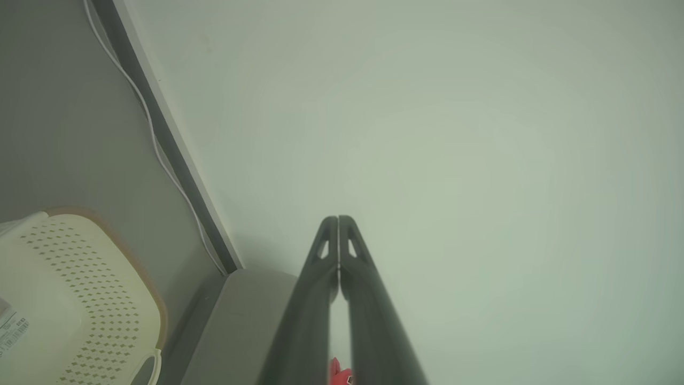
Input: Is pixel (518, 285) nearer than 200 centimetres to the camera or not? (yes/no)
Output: yes
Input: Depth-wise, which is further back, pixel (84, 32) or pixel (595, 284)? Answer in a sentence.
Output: Pixel (595, 284) sits farther back.
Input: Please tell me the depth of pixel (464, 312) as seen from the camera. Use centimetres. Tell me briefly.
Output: Around 98 centimetres.
